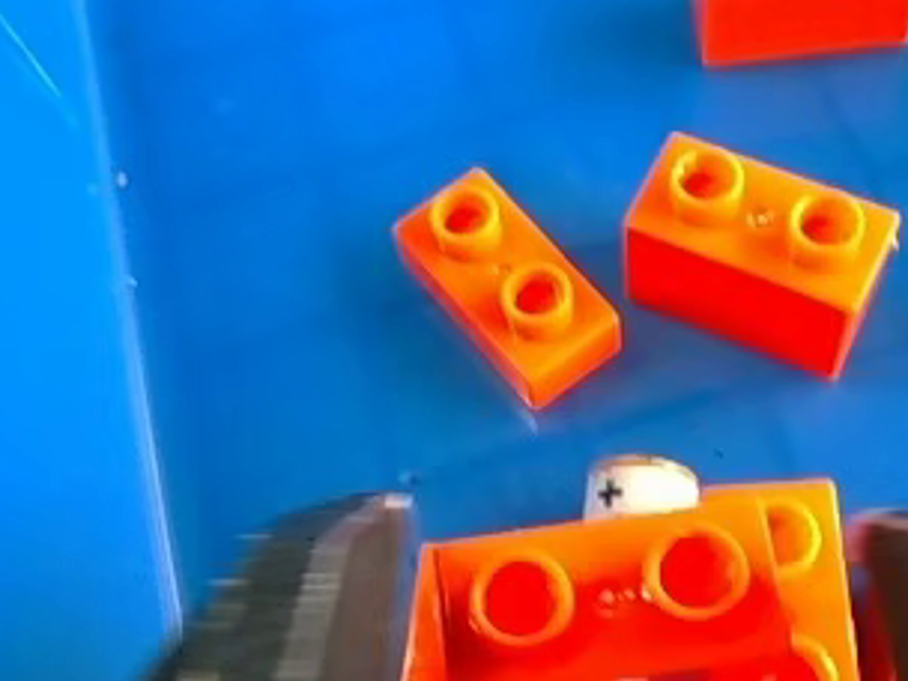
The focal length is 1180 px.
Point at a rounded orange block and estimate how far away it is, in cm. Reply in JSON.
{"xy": [536, 318], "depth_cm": 14.6}
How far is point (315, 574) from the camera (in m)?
0.090
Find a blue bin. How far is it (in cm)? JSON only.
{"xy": [123, 67], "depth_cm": 18.5}
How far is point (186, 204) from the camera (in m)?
0.174
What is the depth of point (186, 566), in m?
0.151
